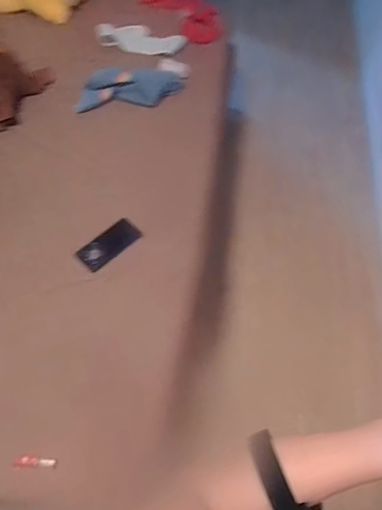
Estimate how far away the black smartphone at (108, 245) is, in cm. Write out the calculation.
Opposite edges: (83, 264), (135, 225)
Physical size parallel to the image plane ≈ 16.6 cm
Size in pixels = sqrt((135 - 83)^2 + (264 - 225)^2) = 65 px
Focal length ≈ 400 px
Distance = focal length * physical size / size in pixels = 400 * 16.6 / 65 = 102.2 cm
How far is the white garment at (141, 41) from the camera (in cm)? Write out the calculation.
Opposite edges: (95, 30), (187, 42)
Physical size parallel to the image plane ≈ 33.2 cm
Size in pixels = sqrt((187 - 95)^2 + (42 - 30)^2) = 93 px
Distance = focal length * physical size / size in pixels = 400 * 33.2 / 93 = 142.8 cm
